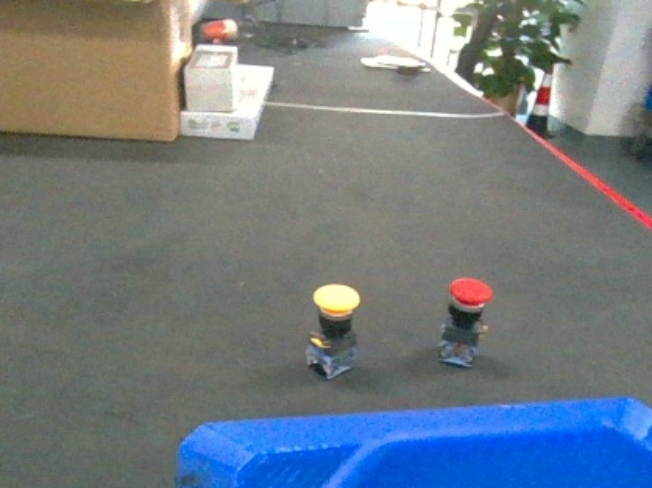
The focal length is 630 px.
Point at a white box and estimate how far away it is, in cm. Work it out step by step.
Location: (211, 78)
Edges: (184, 78), (237, 78)
Size in the image = 237 - 184 = 53 px
Real size ≈ 9.7 cm
Distance from the camera = focal length · real size / size in the image = 630 · 9.7 / 53 = 115.3 cm
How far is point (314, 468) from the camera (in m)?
0.080
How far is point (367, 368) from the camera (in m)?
0.589
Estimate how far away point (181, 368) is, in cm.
57.2
